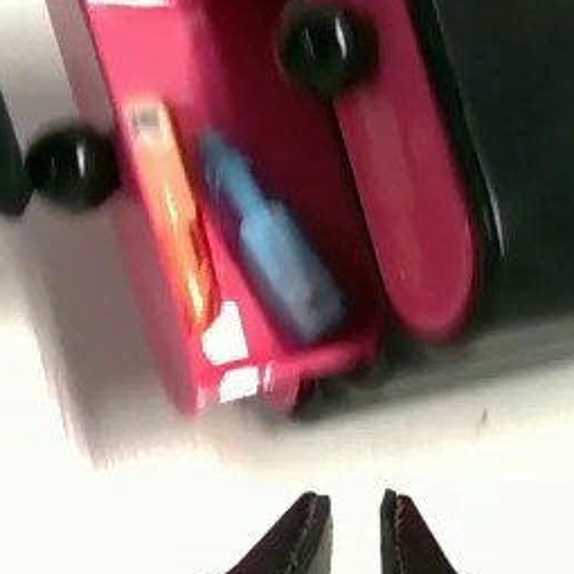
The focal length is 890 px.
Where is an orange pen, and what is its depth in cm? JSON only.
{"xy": [158, 158], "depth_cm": 29.2}
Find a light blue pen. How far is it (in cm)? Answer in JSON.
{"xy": [289, 275], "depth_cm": 31.1}
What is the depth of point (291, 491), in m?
0.393
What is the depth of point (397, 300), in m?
0.282
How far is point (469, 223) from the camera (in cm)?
24.5
